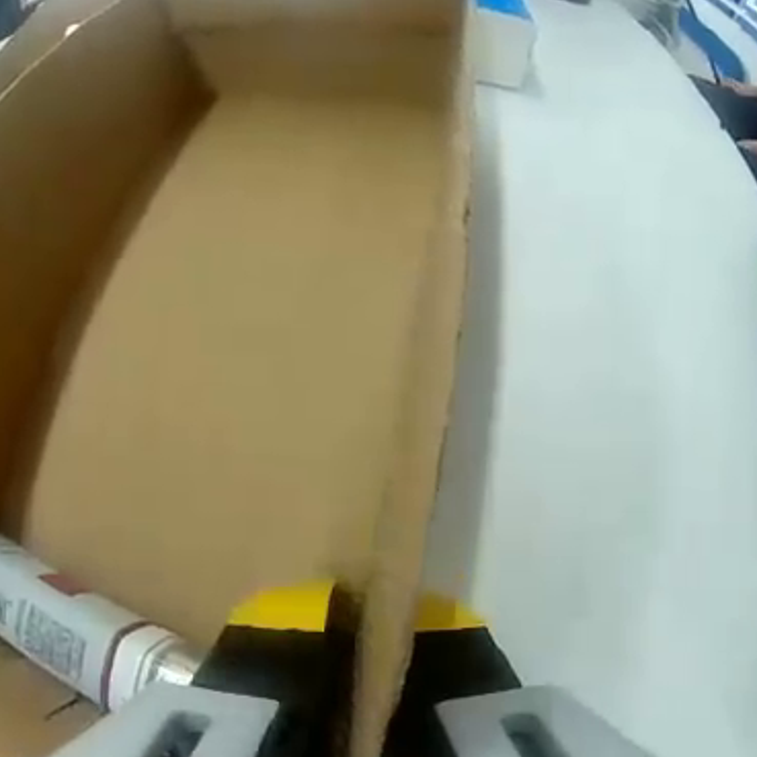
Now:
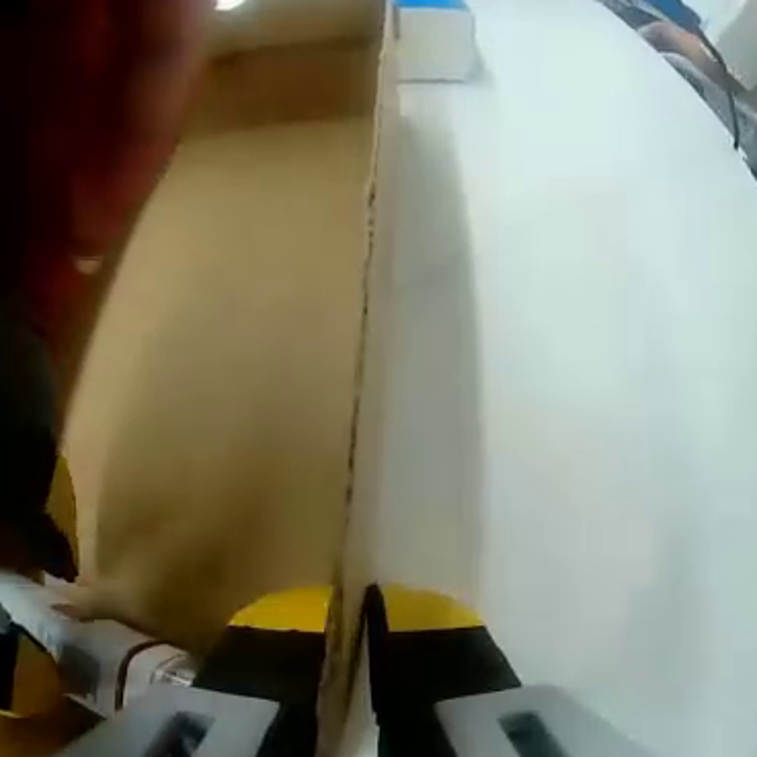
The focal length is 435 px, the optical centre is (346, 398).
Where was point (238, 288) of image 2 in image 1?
[269, 264]
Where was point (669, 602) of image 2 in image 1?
[647, 632]
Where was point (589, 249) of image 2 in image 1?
[619, 281]
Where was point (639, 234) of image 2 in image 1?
[666, 275]
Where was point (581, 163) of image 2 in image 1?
[621, 193]
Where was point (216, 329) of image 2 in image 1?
[240, 303]
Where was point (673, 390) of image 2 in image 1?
[678, 432]
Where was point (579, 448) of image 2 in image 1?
[586, 475]
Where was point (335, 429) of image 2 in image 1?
[354, 425]
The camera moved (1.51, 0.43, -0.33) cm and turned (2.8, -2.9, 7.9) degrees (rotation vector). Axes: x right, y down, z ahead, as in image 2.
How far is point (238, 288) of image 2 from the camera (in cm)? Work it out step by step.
Same point in image 1: (269, 264)
Lens distortion: small
Without the rotation = (269, 264) rotated by (-2.8, 2.9, -7.9) degrees = (277, 298)
Parallax in x = 277 − 238 = 39 px
Pixels from centre = 277 − 346 = -69 px
Depth = (focal length × move right − pixels from centre × move ahead) ÷ parallax = (435 × 1.51 − (-69) × (-0.33)) ÷ 39 = (656.85 − 22.77) ÷ 39 = 634.08 ÷ 39 = 16.3 cm
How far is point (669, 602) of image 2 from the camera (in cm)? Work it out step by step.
Same point in image 1: (647, 632)
Lens distortion: too large to triangulate
Depth by eye ≈ 10.8 cm
